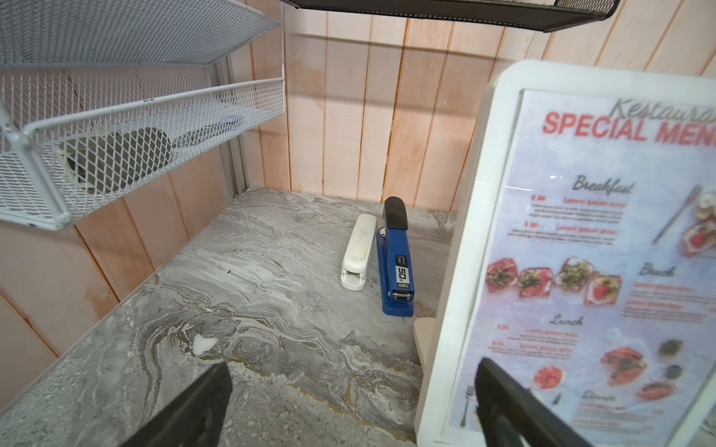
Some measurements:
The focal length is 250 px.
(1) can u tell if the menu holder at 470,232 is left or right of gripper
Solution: right
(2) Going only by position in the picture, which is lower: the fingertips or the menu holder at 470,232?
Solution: the fingertips
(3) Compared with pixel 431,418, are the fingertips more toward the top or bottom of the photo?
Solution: top
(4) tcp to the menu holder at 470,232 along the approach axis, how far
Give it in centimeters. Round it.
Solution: 4
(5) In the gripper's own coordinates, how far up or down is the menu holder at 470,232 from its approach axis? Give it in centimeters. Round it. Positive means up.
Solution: 3
